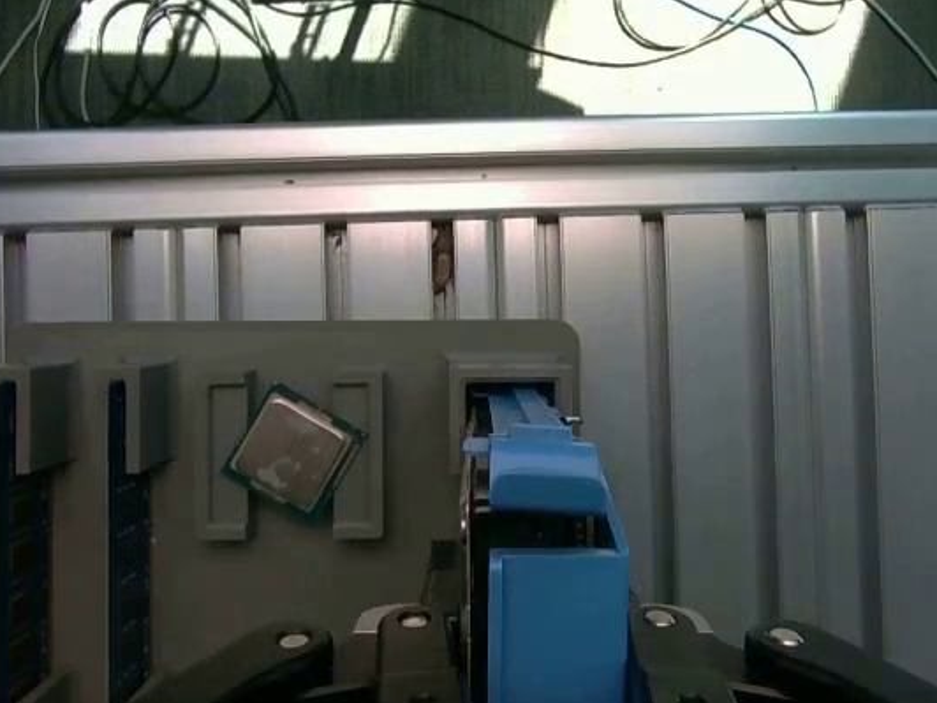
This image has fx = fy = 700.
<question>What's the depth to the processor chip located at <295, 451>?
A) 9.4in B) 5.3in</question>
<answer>A)</answer>
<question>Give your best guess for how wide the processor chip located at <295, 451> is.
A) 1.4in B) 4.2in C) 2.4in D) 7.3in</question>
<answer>A)</answer>
